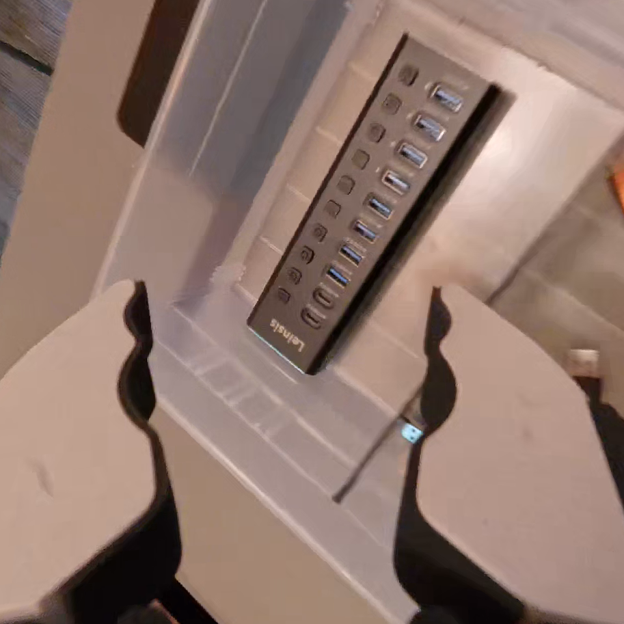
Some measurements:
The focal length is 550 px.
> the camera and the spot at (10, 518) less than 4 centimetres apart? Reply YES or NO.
NO
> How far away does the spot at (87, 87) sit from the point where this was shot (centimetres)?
36.6 centimetres
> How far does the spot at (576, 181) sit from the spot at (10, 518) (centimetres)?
25.2 centimetres
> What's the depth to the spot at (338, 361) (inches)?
12.6 inches
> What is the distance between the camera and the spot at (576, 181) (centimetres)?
24.9 centimetres
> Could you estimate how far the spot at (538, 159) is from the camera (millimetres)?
254 millimetres
